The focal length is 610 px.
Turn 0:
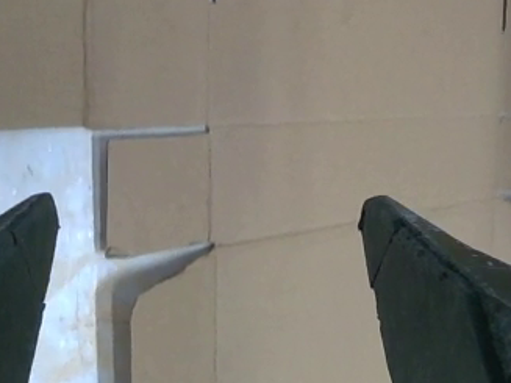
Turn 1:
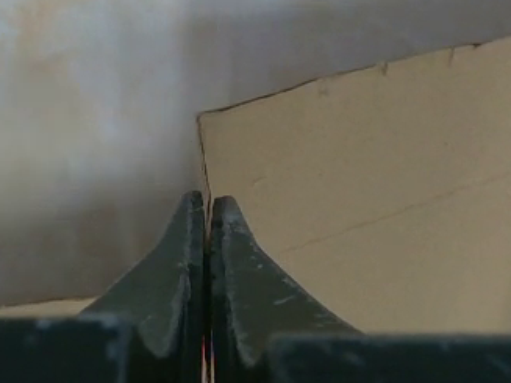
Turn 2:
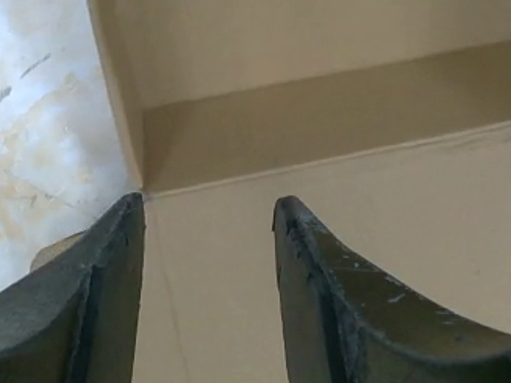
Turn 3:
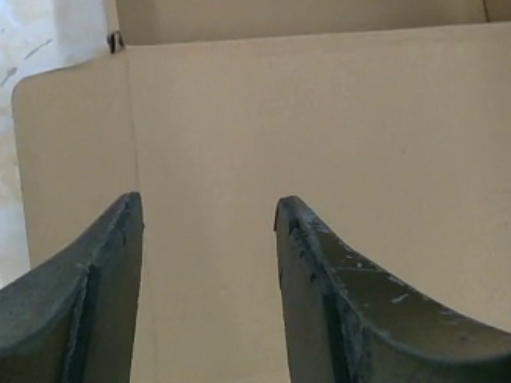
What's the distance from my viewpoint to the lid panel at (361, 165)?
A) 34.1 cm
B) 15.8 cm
A)
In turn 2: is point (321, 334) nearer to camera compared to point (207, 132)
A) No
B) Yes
B)
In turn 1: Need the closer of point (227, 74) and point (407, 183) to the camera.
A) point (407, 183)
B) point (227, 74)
B)
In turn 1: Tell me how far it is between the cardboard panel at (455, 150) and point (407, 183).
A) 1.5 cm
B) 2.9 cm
B)
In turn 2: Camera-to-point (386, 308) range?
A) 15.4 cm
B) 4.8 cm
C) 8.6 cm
C)
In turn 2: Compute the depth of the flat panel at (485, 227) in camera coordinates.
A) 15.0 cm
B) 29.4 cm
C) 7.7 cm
B)
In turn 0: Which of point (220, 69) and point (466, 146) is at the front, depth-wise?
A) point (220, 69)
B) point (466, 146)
A)
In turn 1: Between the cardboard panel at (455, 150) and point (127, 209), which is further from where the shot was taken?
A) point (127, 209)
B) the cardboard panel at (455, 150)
B)
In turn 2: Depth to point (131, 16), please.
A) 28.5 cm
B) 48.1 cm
A)
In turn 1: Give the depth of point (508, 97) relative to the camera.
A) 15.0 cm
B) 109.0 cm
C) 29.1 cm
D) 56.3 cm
C)
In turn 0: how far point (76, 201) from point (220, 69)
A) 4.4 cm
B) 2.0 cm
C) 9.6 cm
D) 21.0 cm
C)
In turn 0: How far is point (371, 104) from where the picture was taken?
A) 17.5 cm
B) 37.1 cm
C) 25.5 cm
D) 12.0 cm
B)
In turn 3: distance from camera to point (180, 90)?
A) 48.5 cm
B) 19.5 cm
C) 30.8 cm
C)
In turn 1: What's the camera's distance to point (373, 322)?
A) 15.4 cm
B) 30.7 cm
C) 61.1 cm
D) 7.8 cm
B)
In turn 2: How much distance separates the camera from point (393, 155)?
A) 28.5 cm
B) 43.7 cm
A)
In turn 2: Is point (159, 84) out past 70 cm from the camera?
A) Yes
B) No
B)
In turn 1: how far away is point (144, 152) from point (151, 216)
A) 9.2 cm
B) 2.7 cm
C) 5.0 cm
B)
